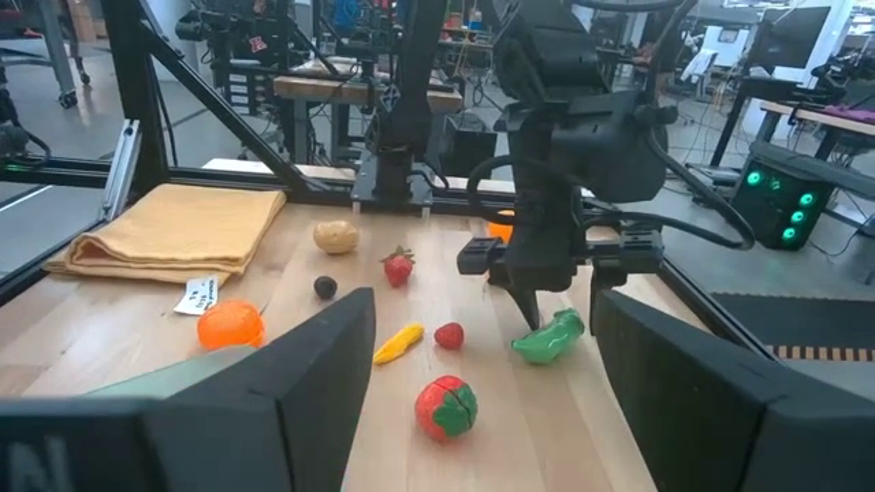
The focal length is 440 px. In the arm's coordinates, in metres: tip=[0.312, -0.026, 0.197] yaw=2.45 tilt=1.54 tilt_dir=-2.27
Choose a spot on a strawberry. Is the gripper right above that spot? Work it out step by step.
Strawberry: at (399, 260)
Where the gripper would land: below the image
Offset right in the image ~ -0.033 m
Offset up in the image ~ 0.364 m
Image right, in the arm's axes = (cos(yaw), sin(yaw)) = (cos(2.45), sin(2.45)) = (-0.770, 0.638)
Image up, in the arm's axes = (-sin(yaw), cos(yaw)) = (-0.638, -0.770)
Move = offset right * image right + offset up * image up = -0.033 * (-0.770, 0.638) + 0.364 * (-0.638, -0.770) = (-0.207, -0.301) m
New position = tip + move = (0.312, -0.026) + (-0.207, -0.301) = (0.105, -0.327) m
Distance to move = sqrt((-0.207)**2 + (-0.301)**2) = 0.365 m
Lined up (within 0.02 m)? 0.365 >= 0.02, so no
